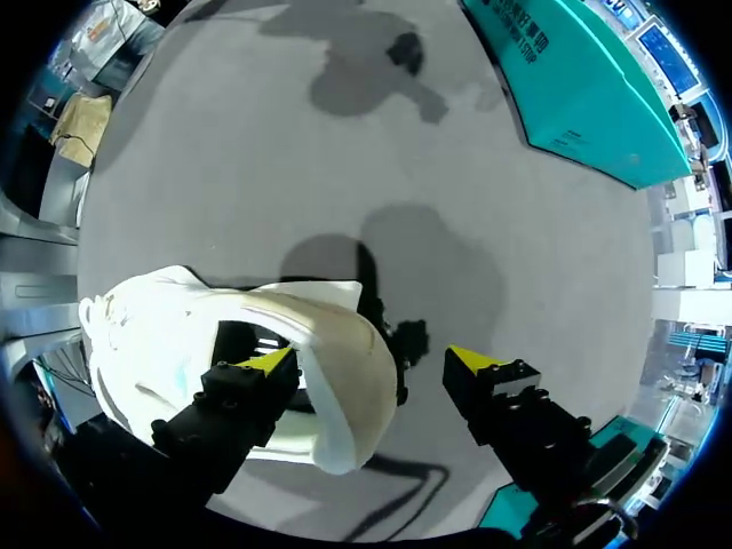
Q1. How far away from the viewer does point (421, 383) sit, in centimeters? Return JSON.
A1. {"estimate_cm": 17.4}

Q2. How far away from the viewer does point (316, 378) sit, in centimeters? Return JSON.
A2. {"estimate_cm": 7.4}

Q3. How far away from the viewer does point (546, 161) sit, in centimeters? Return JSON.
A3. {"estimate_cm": 19.1}

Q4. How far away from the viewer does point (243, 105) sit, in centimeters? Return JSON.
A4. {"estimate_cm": 17.5}

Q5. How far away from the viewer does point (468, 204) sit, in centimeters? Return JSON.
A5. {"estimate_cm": 18.3}

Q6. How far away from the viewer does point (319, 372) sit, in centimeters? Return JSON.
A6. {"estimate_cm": 7.4}

